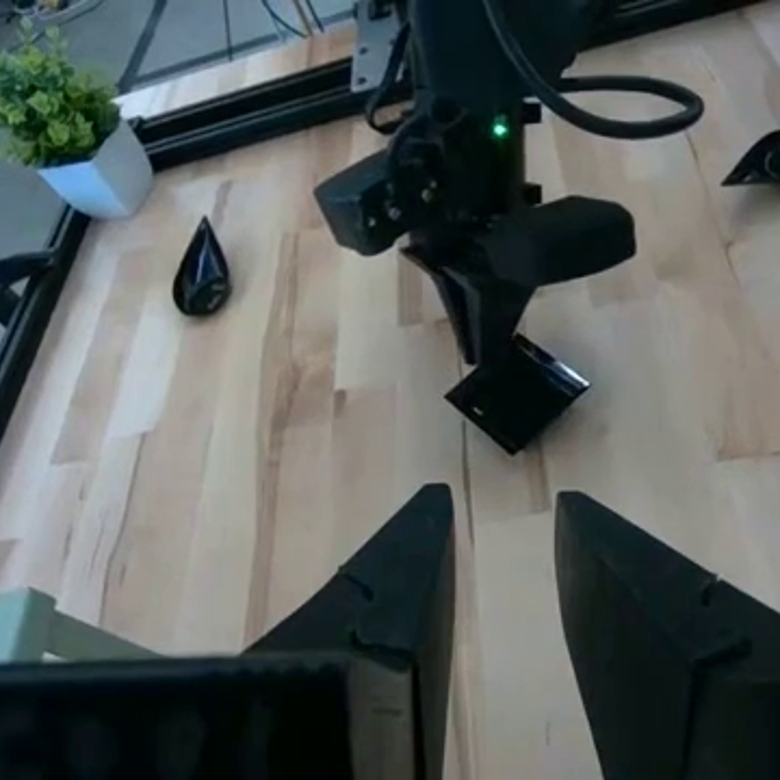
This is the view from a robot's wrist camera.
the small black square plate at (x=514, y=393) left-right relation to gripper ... Right.
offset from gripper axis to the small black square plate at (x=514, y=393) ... 0.03 metres to the right, 0.08 metres down.
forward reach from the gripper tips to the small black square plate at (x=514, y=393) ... 0.29 metres.
